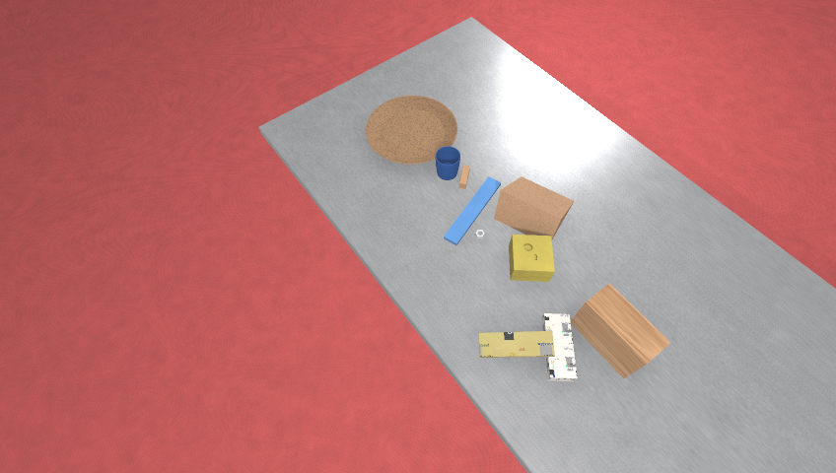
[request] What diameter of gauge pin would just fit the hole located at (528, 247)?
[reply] About 1.7 centimetres
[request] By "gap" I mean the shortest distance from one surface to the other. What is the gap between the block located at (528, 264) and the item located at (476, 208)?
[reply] About 8.6 centimetres
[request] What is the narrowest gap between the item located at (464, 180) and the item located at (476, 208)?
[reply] About 2.6 centimetres
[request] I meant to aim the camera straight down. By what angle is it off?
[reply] About 30 deg
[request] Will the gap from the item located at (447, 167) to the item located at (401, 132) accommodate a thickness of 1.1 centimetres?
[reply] No
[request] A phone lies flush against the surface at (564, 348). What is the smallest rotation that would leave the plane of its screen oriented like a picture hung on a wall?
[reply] About 90 deg
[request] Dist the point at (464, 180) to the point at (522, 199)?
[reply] About 16.0 centimetres
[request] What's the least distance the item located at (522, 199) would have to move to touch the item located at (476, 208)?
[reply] About 2.8 centimetres
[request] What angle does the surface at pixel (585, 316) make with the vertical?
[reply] About 0 deg
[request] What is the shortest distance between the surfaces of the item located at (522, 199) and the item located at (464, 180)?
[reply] About 8.6 centimetres
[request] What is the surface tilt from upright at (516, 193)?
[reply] About 54 deg
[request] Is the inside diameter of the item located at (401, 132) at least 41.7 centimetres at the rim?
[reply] No
